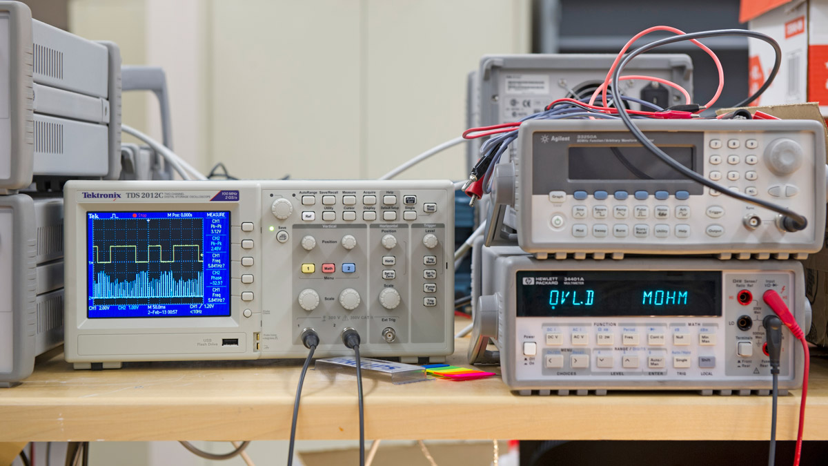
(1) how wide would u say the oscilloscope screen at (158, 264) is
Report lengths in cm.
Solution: 12.5 centimetres
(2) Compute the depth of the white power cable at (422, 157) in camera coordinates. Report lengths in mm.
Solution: 1110 millimetres
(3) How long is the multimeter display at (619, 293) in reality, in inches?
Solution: 6.3 inches
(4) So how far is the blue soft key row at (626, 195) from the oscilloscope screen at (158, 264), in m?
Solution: 0.406 metres
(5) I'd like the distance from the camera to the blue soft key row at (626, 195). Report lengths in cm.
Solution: 72.8 centimetres
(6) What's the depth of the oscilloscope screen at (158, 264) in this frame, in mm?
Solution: 833 millimetres
